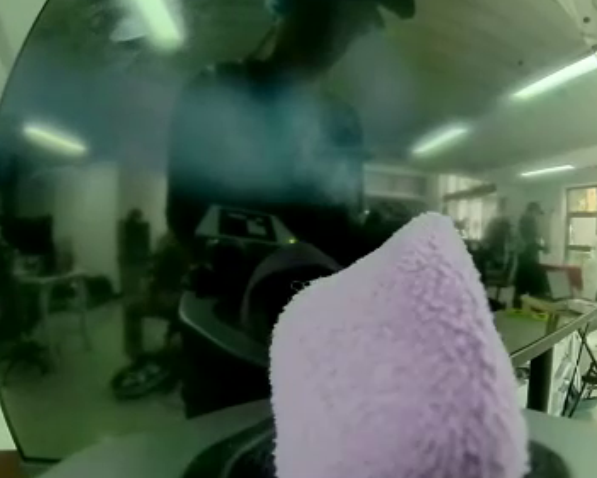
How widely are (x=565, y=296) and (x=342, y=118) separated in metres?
0.286

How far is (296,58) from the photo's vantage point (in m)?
0.109

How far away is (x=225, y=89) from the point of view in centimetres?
10.1

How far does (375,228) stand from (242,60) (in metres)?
0.095

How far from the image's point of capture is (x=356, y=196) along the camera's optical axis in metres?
0.115

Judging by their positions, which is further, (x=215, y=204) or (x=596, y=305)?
(x=596, y=305)

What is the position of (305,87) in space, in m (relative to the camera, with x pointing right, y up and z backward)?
(0.000, 0.067, -0.109)

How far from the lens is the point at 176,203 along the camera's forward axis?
0.097 metres

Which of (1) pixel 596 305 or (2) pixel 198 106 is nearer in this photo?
(2) pixel 198 106

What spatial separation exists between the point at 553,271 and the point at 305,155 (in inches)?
9.65

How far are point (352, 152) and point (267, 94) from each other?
44 mm

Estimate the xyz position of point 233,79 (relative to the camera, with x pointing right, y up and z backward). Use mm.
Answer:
(-29, 65, -102)

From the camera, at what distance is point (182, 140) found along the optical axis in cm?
9.7

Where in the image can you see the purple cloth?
(398, 414)

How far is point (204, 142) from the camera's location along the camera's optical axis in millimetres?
99

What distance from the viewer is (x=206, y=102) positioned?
0.326ft

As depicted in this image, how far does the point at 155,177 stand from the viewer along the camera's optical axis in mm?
95
